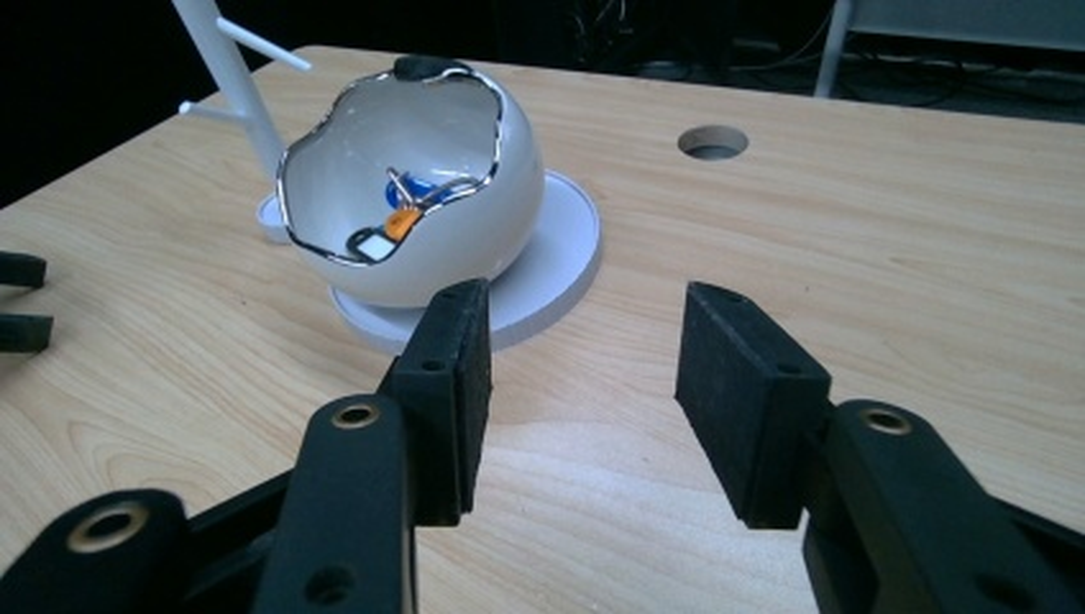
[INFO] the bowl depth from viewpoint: 35 cm
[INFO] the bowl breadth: 12 cm
